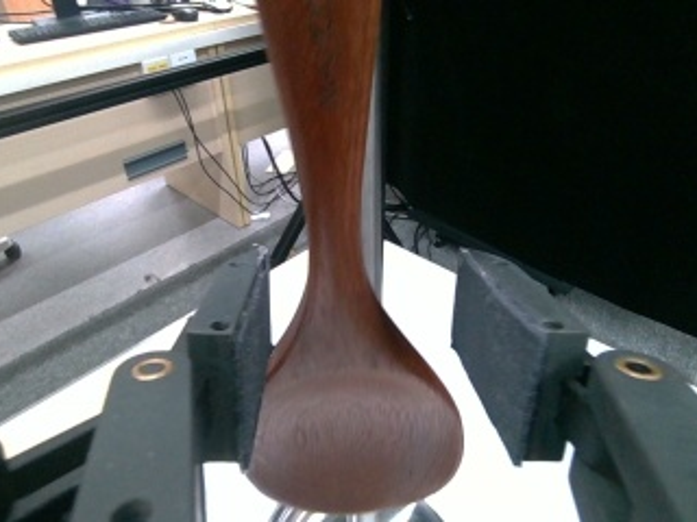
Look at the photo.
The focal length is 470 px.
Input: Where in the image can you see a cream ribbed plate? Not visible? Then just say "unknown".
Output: unknown
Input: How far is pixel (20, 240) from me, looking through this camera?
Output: 1728 mm.
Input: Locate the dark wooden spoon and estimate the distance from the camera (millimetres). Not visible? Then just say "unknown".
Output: (338, 359), 122 mm
